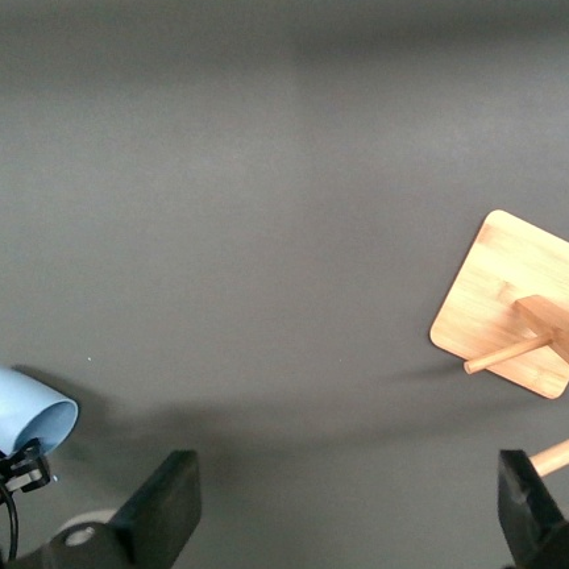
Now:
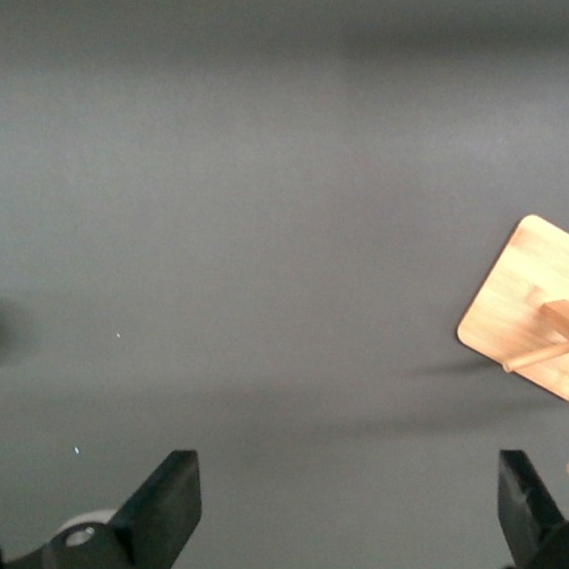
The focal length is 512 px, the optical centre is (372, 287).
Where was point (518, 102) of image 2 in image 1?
[475, 96]
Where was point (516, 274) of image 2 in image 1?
[486, 272]
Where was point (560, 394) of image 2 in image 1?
[540, 392]
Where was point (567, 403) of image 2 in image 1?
[548, 401]
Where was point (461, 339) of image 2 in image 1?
[434, 341]
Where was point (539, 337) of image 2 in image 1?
[513, 335]
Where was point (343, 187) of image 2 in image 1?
[304, 195]
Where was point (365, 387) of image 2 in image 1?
[341, 397]
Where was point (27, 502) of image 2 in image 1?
[8, 533]
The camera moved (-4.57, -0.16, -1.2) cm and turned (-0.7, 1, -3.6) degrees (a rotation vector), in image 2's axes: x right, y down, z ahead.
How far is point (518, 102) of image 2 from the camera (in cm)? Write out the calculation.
Same point in image 1: (475, 96)
Lens distortion: small
With the camera's turn undone = (475, 96) rotated by (0.7, -1, 3.6) degrees = (478, 96)
Parallax in x = 478 - 518 = -40 px
Pixels from centre = 478 - 372 = 106 px
Depth = (focal length × move right - pixels from centre × move ahead) / parallax = (512 × (-4.57) - 106 × (-1.2)) / (-40) = (-2339.84 - (-127.2)) / (-40) = -2212.64 / (-40) = 55.3 cm
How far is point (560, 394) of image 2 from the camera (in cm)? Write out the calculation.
Same point in image 1: (540, 392)
Lens distortion: small
With the camera's turn undone = (540, 392) rotated by (0.7, -1, 3.6) degrees = (523, 395)
Parallax in x = 523 - 560 = -37 px
Pixels from centre = 523 - 372 = 151 px
Depth = (focal length × move right - pixels from centre × move ahead) / parallax = (512 × (-4.57) - 151 × (-1.2)) / (-37) = (-2339.84 - (-181.2)) / (-37) = -2158.64 / (-37) = 58.3 cm
